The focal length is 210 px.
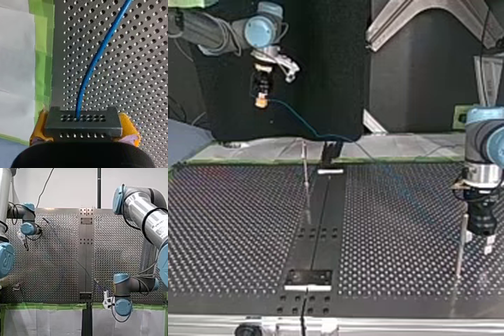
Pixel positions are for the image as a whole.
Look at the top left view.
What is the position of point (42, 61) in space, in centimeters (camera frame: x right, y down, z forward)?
(-9.5, -5.2, 48.0)

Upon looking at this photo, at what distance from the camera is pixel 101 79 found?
1.551 feet

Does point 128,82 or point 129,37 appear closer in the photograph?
point 129,37

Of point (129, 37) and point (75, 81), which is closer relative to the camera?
point (129, 37)

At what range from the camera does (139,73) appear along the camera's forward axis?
17.44 inches

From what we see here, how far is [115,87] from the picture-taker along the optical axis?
476 millimetres

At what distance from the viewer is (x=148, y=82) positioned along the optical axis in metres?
0.450

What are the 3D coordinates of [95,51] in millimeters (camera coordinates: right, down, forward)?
(24, -67, 436)

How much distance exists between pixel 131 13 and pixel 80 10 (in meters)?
0.091

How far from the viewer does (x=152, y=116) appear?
1.650 ft

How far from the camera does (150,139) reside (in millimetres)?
548

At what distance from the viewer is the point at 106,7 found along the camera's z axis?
0.381m

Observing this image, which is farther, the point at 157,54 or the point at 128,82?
the point at 128,82

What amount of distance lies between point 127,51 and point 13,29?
24.3 cm

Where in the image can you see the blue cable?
(95, 59)

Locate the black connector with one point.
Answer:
(82,122)

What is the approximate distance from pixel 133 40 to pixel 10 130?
487mm

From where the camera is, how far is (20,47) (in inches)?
18.69

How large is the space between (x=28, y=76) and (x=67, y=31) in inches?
6.49
